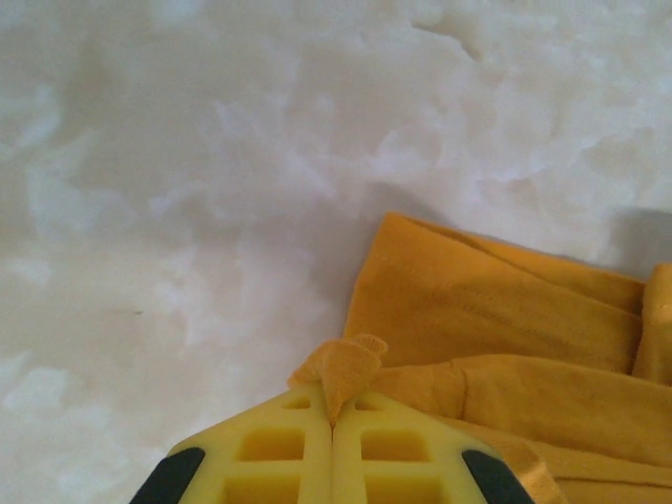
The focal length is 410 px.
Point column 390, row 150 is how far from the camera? The depth is 15.2 cm.
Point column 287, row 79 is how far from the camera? The depth is 14.5 cm.
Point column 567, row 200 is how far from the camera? The depth is 16.3 cm.
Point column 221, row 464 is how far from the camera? The depth is 6.1 cm.
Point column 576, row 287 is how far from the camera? The depth is 16.2 cm.
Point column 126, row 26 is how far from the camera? The depth is 13.7 cm.
